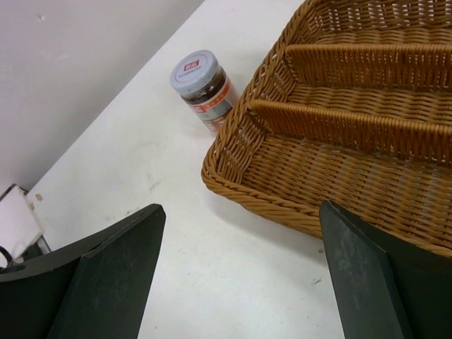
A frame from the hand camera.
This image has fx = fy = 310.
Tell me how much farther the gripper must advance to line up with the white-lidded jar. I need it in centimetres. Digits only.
21.7
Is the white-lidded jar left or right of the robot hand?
left
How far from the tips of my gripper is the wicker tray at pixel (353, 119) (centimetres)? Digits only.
16.0
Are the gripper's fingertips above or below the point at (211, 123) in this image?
below
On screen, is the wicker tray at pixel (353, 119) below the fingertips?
no
